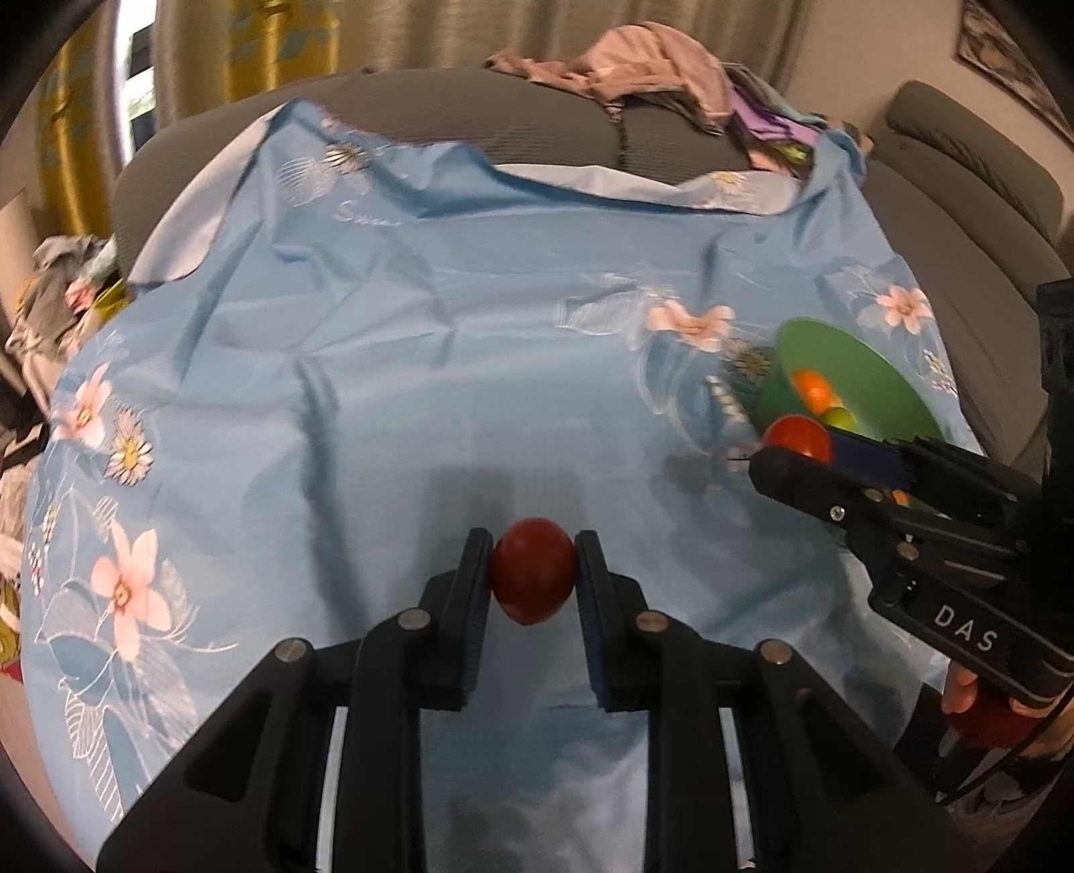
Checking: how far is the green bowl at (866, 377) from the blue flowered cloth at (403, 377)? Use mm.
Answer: 413 millimeters or so.
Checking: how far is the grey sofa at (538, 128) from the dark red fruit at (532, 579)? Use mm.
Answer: 581 millimeters or so.
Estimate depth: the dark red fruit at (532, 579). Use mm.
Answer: I'd say 101 millimeters.
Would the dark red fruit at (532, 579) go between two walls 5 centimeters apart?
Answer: yes
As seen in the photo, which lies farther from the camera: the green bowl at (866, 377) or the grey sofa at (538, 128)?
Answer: The grey sofa is farther.
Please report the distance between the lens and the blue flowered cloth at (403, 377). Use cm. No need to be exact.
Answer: Estimated at 27 centimeters.
